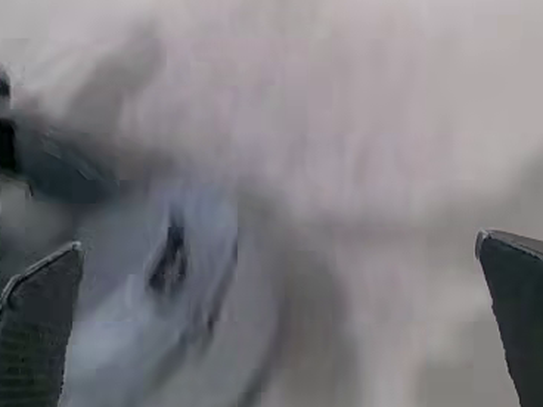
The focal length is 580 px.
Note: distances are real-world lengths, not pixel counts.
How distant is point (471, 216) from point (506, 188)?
1.3 cm

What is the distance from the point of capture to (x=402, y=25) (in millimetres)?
226

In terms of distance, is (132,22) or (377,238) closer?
(377,238)

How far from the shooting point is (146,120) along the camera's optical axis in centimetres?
26.9

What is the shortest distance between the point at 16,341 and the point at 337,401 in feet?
0.35

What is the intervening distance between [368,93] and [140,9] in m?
0.17

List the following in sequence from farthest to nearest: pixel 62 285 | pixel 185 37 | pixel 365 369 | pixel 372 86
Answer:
pixel 185 37 > pixel 372 86 > pixel 365 369 > pixel 62 285

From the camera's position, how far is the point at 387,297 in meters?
0.17

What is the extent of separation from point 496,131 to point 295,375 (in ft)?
0.31

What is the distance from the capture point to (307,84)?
232mm

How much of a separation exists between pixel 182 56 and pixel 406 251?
0.16 metres

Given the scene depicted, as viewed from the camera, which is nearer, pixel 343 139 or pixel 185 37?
pixel 343 139

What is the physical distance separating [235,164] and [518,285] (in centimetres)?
14.6

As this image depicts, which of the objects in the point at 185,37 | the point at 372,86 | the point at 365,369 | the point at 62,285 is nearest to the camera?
the point at 62,285

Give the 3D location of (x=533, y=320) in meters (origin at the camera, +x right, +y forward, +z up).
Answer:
(0.038, 0.086, -0.017)

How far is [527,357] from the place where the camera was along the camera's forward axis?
88 millimetres

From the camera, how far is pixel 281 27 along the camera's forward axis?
0.26m

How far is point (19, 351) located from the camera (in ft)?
0.23

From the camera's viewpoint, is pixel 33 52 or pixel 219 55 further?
pixel 33 52

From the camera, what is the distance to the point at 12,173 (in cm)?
20.4

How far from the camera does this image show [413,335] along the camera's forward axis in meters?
0.16

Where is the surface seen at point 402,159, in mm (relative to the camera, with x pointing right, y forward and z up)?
(42, 192, 14)

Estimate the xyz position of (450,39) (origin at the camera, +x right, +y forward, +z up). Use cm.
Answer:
(6.4, 21.2, 5.9)
